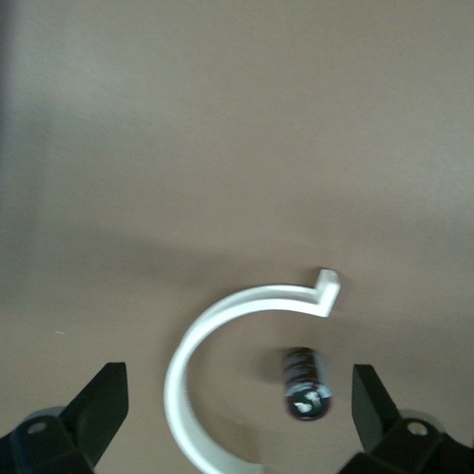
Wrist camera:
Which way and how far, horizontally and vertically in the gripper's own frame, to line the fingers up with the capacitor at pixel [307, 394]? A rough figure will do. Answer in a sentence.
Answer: To center the capacitor at pixel [307, 394] on the tool axis, the gripper moves 4 cm right and 4 cm down.
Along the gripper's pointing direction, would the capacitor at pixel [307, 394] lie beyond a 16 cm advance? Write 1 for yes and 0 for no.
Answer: 0
